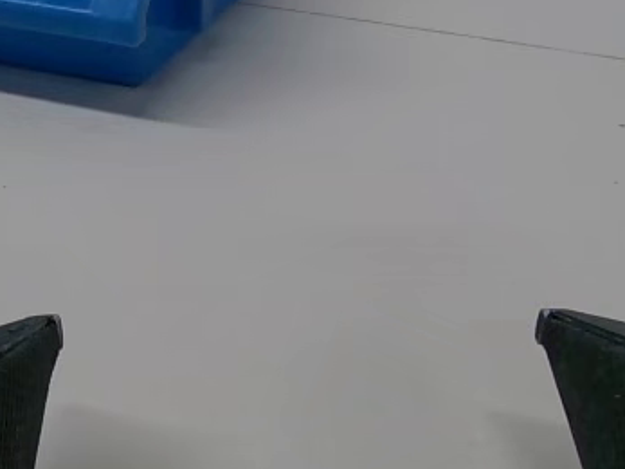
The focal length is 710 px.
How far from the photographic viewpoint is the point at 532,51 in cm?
27.4

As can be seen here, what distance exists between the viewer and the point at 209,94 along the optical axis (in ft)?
0.73

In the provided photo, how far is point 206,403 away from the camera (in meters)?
0.12

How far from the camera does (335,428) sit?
0.12 m

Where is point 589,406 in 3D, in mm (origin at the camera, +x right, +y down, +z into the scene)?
(35, 22, 93)

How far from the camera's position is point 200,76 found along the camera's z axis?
234 millimetres

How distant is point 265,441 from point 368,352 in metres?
0.03

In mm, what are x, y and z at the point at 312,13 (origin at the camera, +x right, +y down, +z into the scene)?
(0, -87, 291)

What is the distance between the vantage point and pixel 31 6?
0.630 ft

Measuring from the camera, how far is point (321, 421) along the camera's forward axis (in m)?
0.12

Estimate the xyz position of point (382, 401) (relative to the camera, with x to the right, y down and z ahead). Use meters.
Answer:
(0.012, 0.029, 0.125)

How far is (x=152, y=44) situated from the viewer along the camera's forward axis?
8.76 inches

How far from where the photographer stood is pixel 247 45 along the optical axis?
0.26 m

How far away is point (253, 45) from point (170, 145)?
7.7 cm
